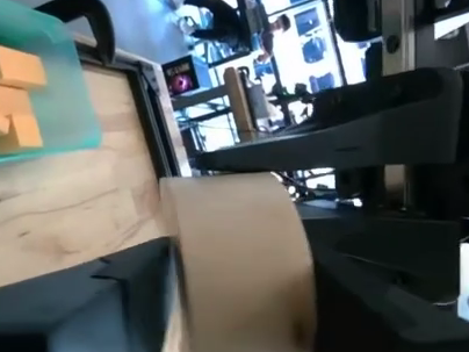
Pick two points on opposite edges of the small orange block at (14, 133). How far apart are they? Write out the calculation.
Real span ~ 3.2 cm
Edges: (10, 115), (18, 151)
Span in the image = sqrt((18 - 10)**2 + (151 - 115)**2) = 37 px
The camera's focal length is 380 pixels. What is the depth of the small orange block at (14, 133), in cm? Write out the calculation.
Distance from the camera = focal length * real span / span in the image = 380 * 3.2 / 37 = 32.9 cm
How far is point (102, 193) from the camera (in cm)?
48.4
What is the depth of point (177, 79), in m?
2.651
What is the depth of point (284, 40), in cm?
401.6
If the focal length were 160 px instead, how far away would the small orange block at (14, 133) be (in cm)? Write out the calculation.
Distance from the camera = focal length * real span / span in the image = 160 * 3.2 / 37 = 13.8 cm
